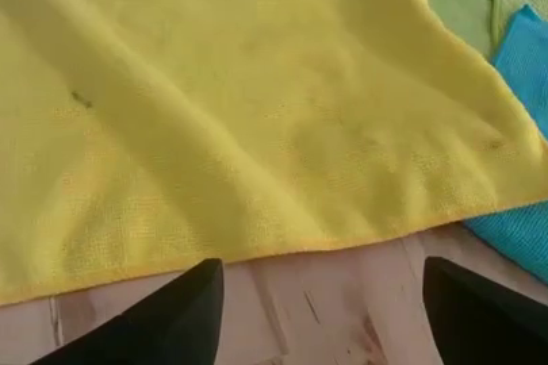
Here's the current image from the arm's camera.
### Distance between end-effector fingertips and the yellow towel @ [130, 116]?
15.9 centimeters

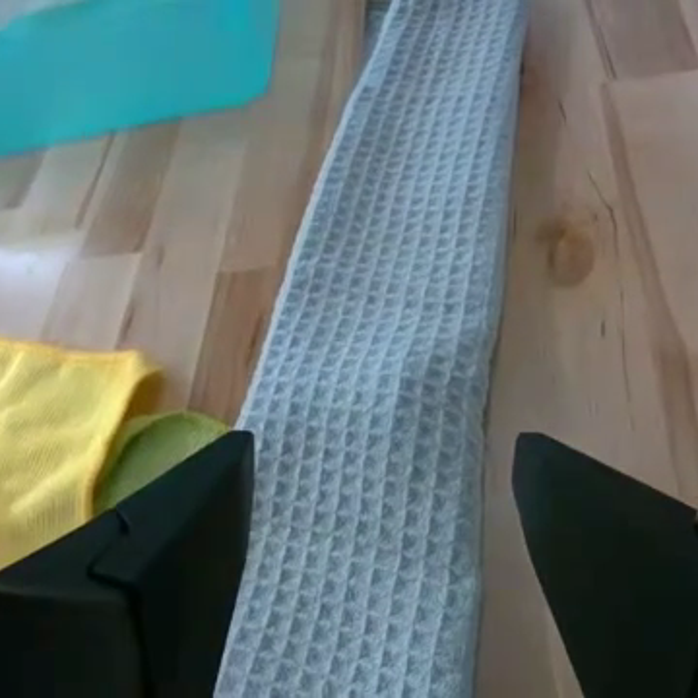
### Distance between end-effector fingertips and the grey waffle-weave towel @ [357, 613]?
9.1 centimeters

